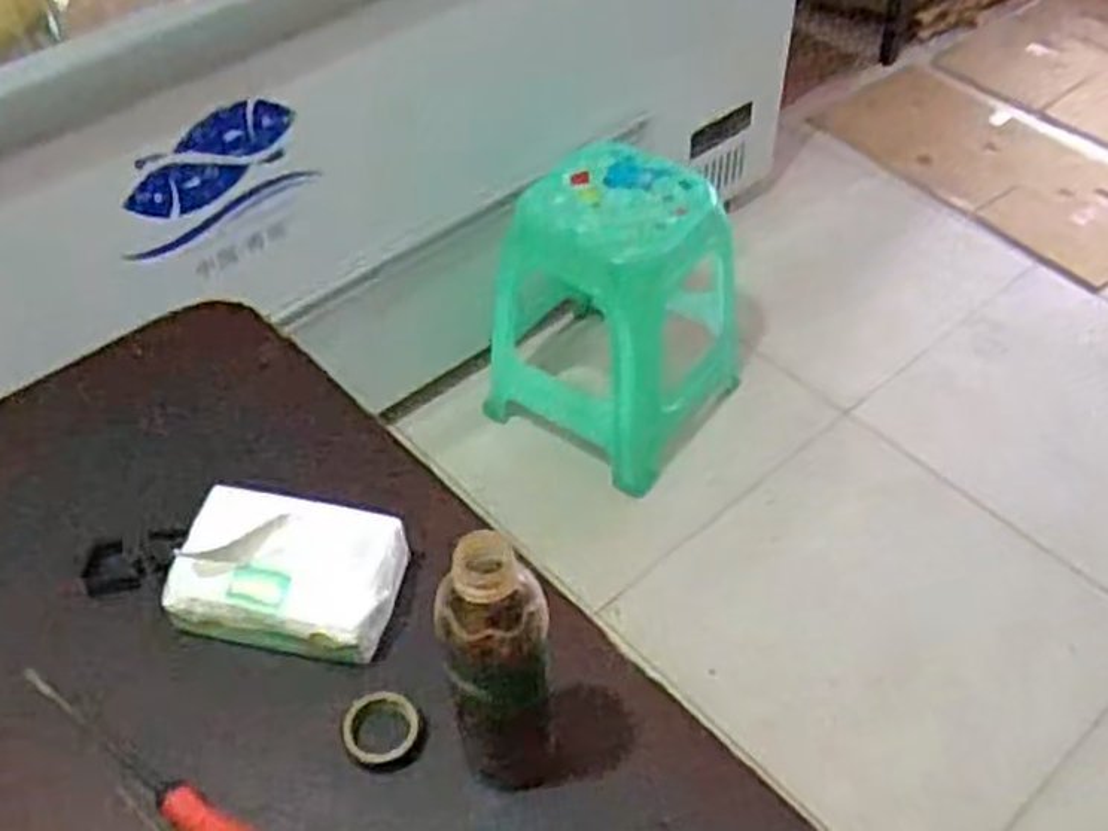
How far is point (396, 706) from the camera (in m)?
0.68
